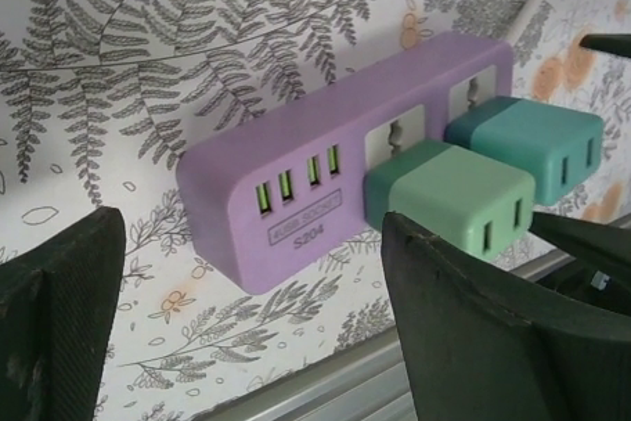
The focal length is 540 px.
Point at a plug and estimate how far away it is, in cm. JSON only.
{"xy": [545, 140], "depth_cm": 19.8}
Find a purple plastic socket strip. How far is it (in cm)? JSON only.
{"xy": [259, 248], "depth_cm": 18.1}
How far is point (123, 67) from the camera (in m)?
0.168
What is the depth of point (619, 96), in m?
0.405
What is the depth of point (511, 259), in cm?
37.7
